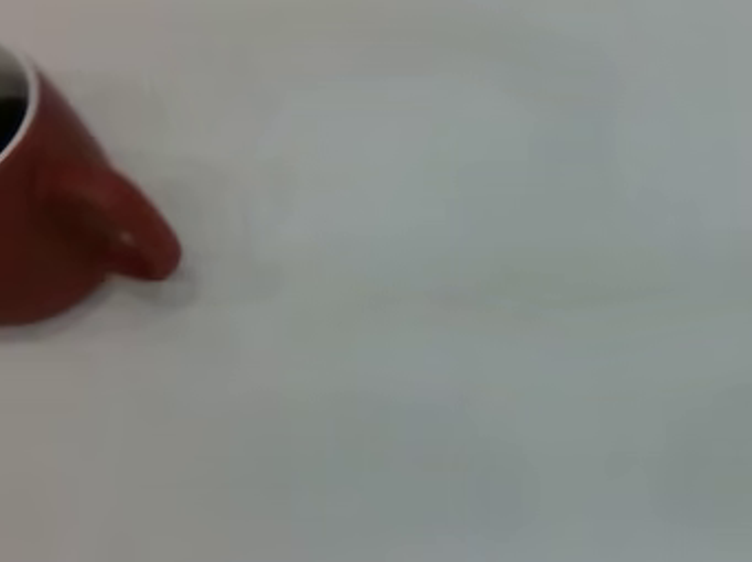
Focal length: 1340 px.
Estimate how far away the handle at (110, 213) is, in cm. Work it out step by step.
True size ≈ 5.9 cm
Edges: (67, 168), (167, 274)
Apparent size = √((167 - 67)² + (274 - 168)²) = 146 px
Depth = focal length × true size / apparent size = 1340 × 5.9 / 146 = 54.2 cm
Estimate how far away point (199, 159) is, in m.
0.60
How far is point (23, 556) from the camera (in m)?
0.52
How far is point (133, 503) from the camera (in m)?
0.53
